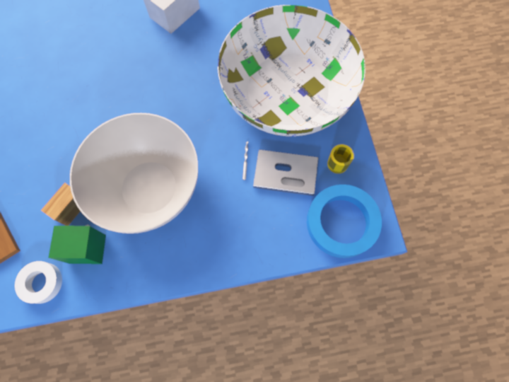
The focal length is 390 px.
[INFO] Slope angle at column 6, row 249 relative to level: 0°
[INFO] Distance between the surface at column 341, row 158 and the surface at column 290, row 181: 9.5 centimetres
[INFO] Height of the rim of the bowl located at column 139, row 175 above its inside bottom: 8.0 centimetres
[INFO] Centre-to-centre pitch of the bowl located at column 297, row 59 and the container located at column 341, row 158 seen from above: 16.3 centimetres
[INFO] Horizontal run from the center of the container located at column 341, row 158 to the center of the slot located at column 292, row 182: 8.5 centimetres
